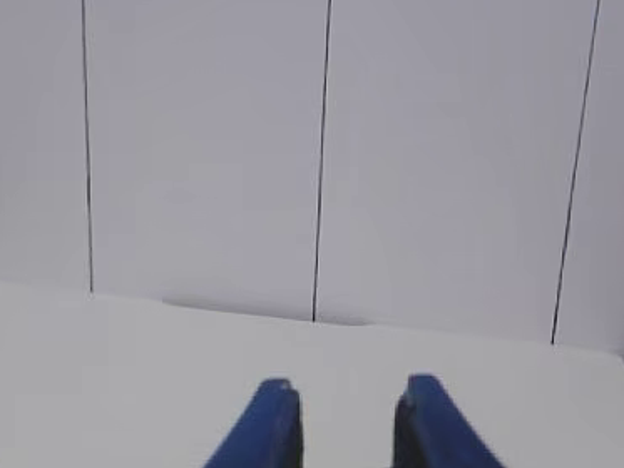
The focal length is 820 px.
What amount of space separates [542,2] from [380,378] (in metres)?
0.585

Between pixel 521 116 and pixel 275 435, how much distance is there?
1.169 meters

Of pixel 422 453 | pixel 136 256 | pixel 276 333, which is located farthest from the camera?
pixel 136 256

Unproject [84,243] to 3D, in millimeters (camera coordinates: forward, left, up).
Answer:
(1447, 393, -16)

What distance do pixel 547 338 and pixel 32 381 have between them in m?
0.774

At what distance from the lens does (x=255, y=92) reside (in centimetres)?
128.2

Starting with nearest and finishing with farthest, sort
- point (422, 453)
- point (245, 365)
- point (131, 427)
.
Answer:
point (422, 453), point (131, 427), point (245, 365)

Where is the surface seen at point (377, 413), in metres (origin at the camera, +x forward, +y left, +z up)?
(1.078, -0.086, -0.236)

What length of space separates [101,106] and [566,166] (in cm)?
74.4

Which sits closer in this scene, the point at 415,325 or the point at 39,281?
the point at 415,325

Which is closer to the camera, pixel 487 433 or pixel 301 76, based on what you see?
pixel 487 433

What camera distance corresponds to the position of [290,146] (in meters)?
1.296

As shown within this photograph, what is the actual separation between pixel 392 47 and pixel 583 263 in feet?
1.455

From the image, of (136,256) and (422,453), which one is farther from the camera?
(136,256)

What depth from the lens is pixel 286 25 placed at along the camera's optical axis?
1.236 m

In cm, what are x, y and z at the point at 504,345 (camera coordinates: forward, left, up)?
(130.7, -30.9, -17.9)

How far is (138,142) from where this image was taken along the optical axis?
1.362 metres

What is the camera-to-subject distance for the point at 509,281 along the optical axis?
4.229 ft

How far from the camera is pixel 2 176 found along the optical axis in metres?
1.449

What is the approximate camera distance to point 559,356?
4.173 feet

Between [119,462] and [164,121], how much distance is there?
0.586m

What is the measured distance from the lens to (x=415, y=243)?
1301mm

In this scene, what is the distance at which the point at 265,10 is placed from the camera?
1.236 metres
